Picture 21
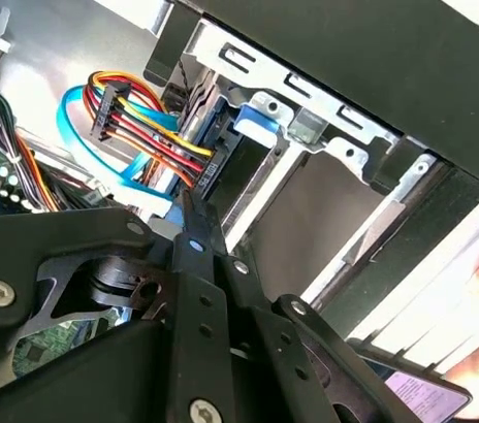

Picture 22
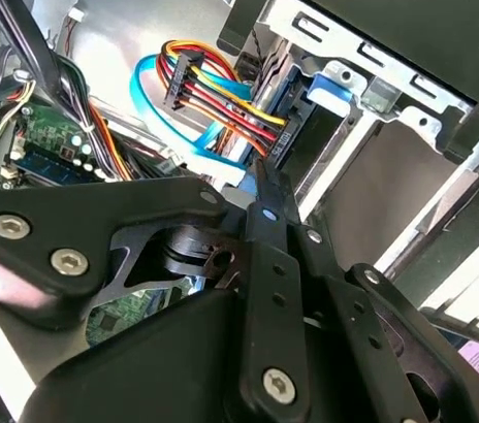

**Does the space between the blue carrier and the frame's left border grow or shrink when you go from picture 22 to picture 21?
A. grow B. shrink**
B.

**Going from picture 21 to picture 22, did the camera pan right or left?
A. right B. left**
B.

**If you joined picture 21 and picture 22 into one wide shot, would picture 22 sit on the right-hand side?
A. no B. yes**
A.

